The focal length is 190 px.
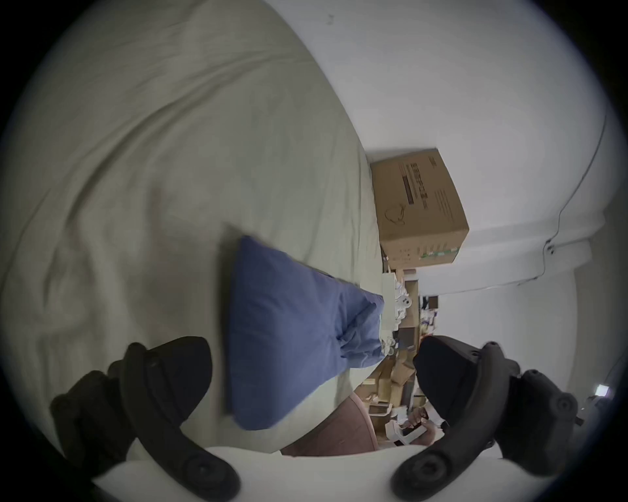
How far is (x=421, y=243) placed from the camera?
87.5 centimetres

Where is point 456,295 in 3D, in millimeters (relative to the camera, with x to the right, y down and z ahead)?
(2398, 747, 2502)

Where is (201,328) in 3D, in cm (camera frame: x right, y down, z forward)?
(-8.6, 5.9, 11.8)

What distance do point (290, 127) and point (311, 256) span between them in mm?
211

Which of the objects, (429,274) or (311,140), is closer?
(311,140)

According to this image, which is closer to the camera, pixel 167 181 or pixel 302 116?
pixel 167 181

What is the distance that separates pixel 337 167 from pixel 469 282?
3.267 metres

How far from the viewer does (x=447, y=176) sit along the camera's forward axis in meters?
0.828

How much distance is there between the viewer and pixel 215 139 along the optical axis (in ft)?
0.456

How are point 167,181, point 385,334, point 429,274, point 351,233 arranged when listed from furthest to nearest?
1. point 429,274
2. point 385,334
3. point 351,233
4. point 167,181

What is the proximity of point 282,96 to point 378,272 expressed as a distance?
74.0 cm

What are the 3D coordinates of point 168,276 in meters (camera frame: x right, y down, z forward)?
(-0.100, 0.017, 0.101)

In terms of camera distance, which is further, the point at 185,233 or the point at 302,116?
the point at 302,116

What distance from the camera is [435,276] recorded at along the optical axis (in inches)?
105.47

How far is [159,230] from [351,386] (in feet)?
1.743

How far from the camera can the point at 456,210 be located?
75.3 cm

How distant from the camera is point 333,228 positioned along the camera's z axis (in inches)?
14.11

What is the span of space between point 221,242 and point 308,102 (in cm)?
38.2

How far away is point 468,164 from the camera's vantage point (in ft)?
3.072

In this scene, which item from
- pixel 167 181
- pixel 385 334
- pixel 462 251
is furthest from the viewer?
pixel 462 251

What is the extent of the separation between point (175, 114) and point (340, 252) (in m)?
0.345

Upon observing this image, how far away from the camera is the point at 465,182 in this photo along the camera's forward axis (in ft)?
3.606

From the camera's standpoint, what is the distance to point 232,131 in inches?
6.16
